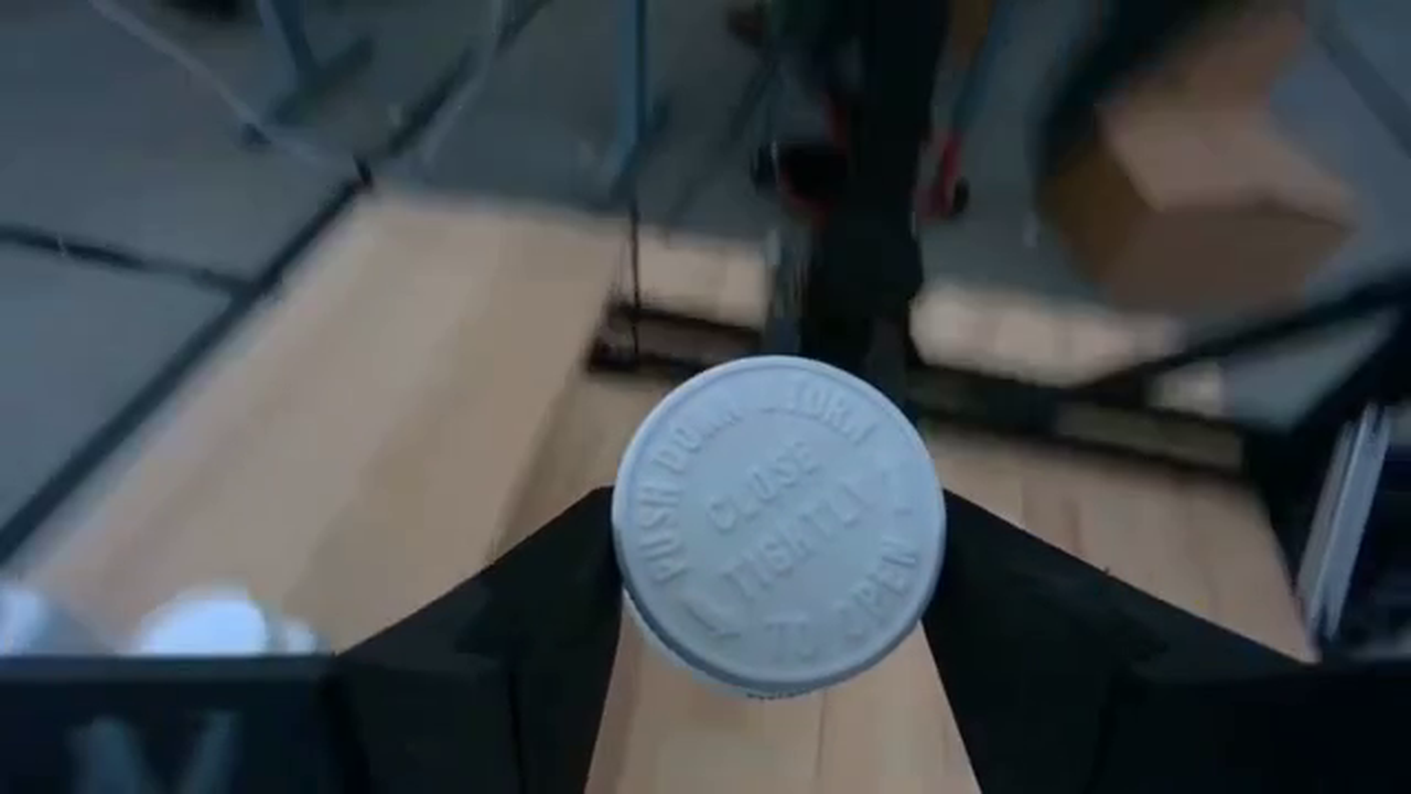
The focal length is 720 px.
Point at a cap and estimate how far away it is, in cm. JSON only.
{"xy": [777, 497], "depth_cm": 9.4}
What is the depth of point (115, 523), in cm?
33.1
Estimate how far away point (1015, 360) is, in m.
0.665
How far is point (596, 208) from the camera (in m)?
2.249
